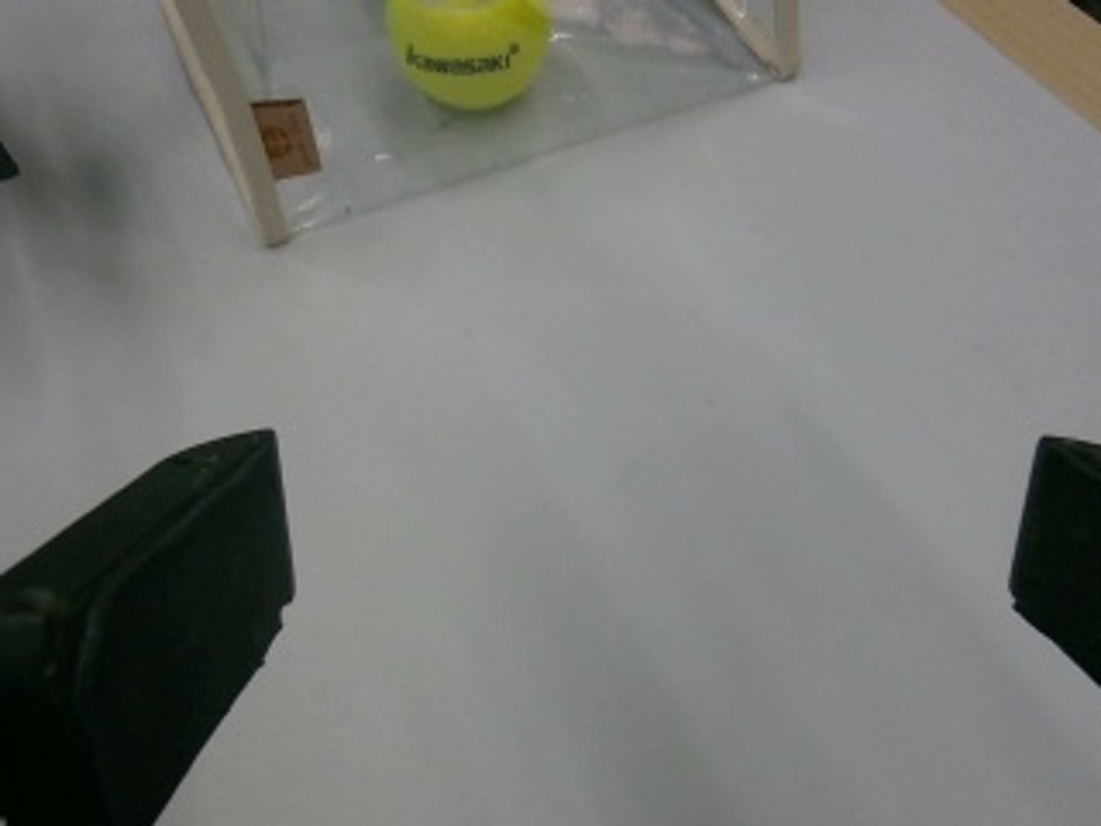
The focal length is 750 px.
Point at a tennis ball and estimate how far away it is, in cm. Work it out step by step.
Location: (469, 43)
Edges: (397, 55), (545, 55)
Span in pixels = 545 − 397 = 148 px
Actual span ≈ 6.1 cm
Distance from the camera = focal length × actual span ÷ span in pixels = 750 × 6.1 ÷ 148 = 30.9 cm
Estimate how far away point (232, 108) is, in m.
0.24
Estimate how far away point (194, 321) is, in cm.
27.5
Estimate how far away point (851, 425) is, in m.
0.26
